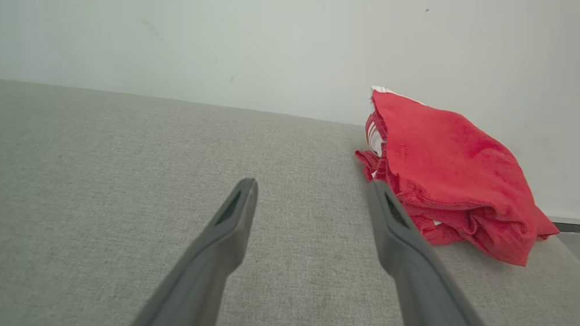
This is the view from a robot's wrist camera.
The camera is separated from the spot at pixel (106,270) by 21 centimeters.
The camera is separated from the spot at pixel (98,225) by 24 centimeters.
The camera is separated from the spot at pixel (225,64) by 63 centimeters.
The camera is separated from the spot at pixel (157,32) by 60 centimeters.
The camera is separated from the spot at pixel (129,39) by 61 centimeters.
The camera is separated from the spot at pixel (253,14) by 58 centimeters.
